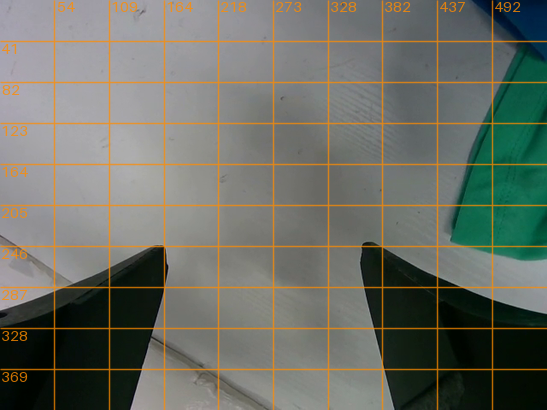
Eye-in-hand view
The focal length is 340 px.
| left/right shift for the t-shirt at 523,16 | Right: 12.5 cm. |
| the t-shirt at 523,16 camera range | 16.1 cm. |
